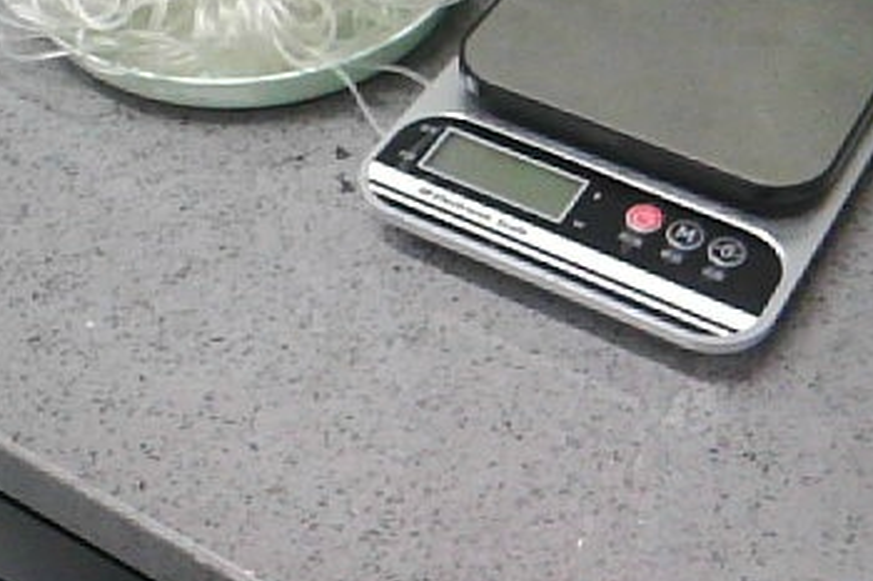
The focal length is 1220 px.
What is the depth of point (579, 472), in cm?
37.1
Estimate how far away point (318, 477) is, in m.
0.37
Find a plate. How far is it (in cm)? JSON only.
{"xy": [300, 83], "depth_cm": 44.8}
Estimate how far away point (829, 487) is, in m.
0.37
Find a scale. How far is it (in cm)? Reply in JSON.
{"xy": [649, 133], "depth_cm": 40.3}
